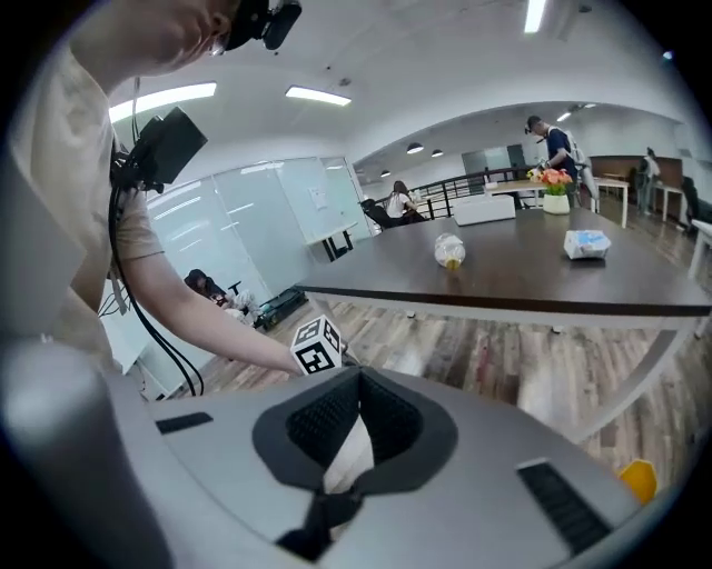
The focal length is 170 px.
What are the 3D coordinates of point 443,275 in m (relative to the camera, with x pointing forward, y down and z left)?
(0.359, -0.027, -0.192)

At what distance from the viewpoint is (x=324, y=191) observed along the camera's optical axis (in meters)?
3.379

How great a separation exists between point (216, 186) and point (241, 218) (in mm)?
668

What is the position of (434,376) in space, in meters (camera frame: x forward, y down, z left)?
(0.879, 0.527, -0.445)

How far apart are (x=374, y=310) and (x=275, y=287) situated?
191.8 centimetres

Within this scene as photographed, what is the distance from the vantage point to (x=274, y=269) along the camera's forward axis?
2.714 m

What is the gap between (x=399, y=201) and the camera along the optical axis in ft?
8.293

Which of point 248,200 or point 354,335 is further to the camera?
point 248,200

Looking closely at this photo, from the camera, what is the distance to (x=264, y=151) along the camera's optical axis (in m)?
2.317

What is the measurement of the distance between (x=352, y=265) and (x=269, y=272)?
248.8 cm

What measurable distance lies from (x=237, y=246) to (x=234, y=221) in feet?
1.284

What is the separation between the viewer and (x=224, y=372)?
156.3 centimetres

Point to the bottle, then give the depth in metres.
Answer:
[450, 252], 0.356 metres

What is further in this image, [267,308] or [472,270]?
[267,308]

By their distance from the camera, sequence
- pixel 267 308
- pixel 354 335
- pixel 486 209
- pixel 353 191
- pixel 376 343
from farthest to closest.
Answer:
1. pixel 353 191
2. pixel 267 308
3. pixel 354 335
4. pixel 376 343
5. pixel 486 209

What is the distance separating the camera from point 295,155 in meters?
2.750

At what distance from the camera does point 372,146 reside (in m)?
3.333

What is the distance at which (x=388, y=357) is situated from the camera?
3.719ft
